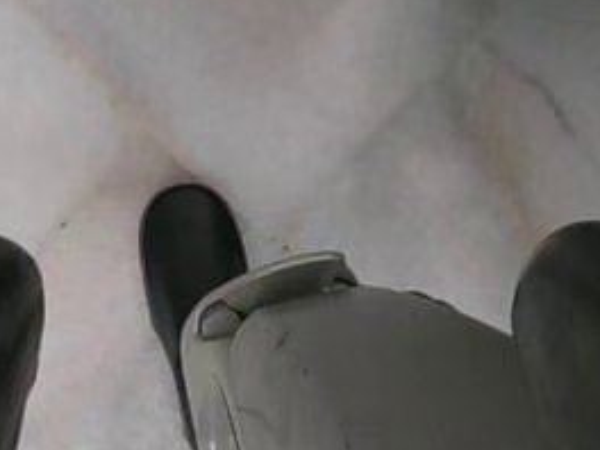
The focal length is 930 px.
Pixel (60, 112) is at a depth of 24.2 in.
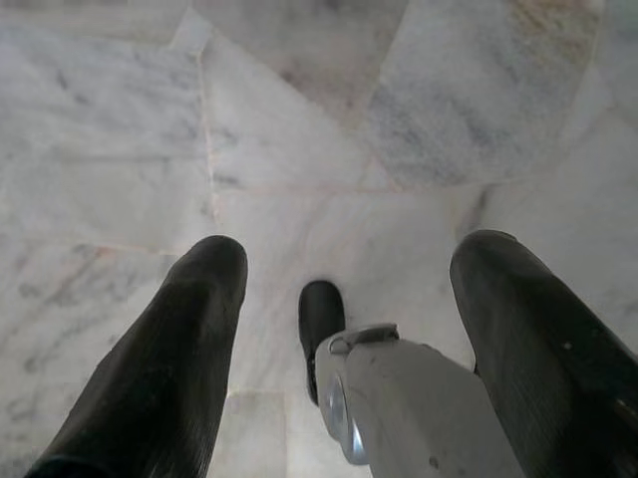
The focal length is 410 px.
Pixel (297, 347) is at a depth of 25.4 in.
